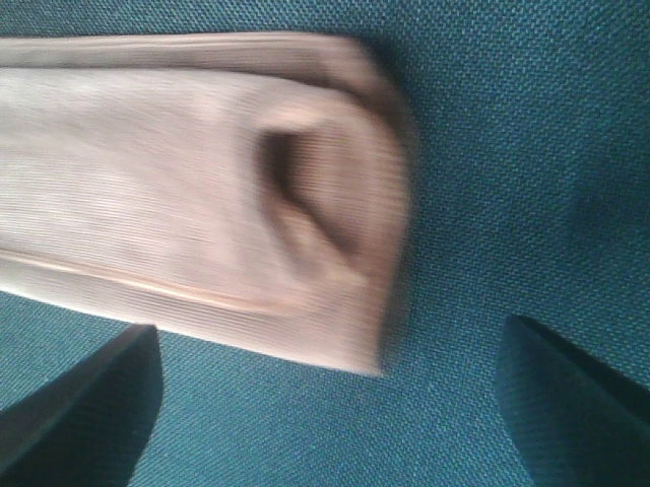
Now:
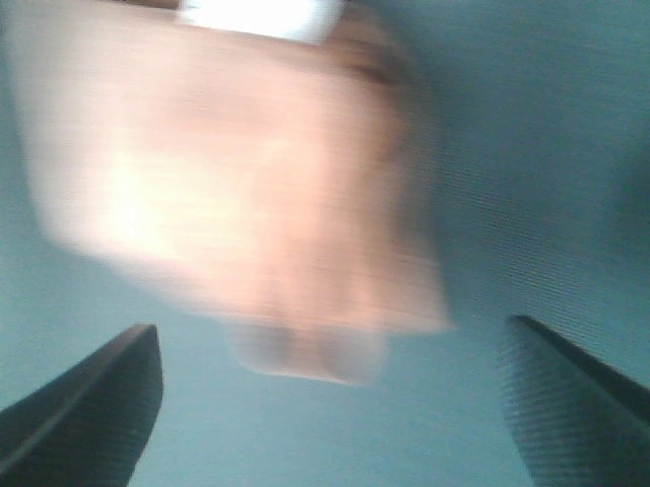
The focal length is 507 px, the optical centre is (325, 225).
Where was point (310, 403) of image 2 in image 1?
hidden
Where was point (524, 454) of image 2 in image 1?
on the gripper
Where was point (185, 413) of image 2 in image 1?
out of view
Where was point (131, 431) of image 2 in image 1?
on the gripper
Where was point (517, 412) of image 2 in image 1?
on the gripper
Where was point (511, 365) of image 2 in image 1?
on the gripper
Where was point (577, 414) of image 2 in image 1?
on the gripper
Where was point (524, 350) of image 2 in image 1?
on the gripper
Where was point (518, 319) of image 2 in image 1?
on the gripper
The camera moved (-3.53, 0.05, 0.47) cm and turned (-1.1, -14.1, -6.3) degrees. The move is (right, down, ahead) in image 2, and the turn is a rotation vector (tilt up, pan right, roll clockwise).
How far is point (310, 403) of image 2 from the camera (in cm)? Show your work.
Match in image 1: hidden, so can't triangulate
Depth by eye ≈ 25.0 cm
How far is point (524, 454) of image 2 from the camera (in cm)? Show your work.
Match in image 1: it moves with the camera, so can't triangulate
Depth by eye ≈ 10.9 cm
